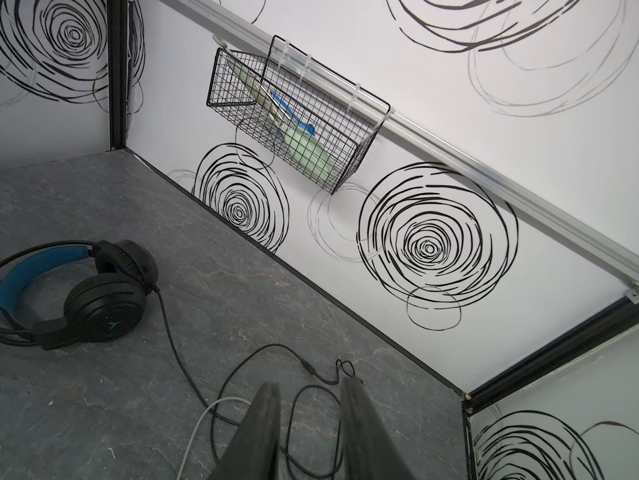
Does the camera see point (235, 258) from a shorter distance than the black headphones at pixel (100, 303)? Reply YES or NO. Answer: NO.
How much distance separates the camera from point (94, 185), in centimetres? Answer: Depth: 62.0 cm.
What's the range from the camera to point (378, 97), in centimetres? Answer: It's about 49.1 cm away.
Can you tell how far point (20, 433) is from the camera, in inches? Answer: Looks like 12.1 in.
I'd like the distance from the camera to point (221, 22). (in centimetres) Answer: Its depth is about 54.0 cm.
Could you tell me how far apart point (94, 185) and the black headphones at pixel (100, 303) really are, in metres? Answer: Around 0.406 m.
